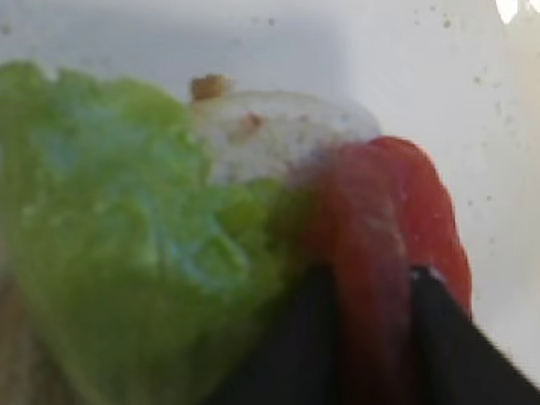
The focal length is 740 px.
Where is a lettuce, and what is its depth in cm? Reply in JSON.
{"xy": [123, 231], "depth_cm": 10.3}
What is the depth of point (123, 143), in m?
0.112
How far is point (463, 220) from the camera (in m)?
0.178
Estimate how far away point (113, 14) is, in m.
0.122
